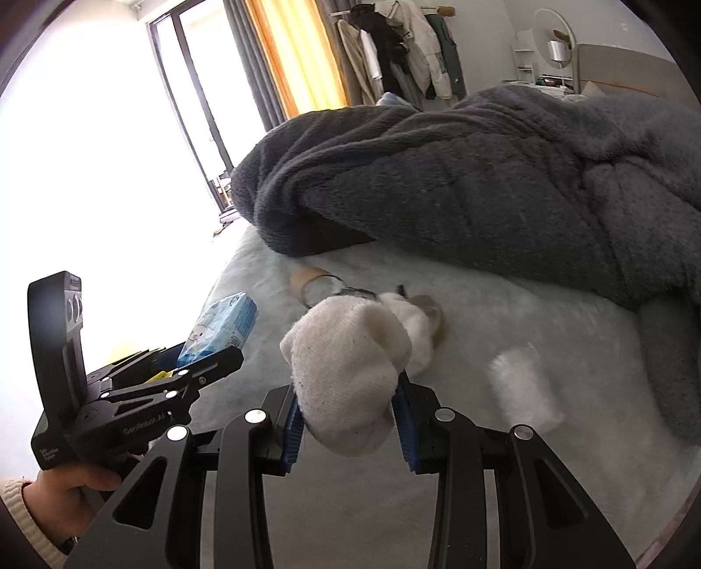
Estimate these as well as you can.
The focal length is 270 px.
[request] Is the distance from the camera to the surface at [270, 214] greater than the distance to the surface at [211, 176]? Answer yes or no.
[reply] no
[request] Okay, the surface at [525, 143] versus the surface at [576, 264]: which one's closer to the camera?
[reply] surface at [576, 264]
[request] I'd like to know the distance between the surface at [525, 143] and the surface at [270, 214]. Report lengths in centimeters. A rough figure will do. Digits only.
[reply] 34
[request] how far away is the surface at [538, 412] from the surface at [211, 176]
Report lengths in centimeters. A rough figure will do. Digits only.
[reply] 261
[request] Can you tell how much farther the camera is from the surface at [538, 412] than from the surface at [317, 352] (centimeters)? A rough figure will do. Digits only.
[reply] 3
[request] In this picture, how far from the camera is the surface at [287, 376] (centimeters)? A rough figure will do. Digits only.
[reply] 21
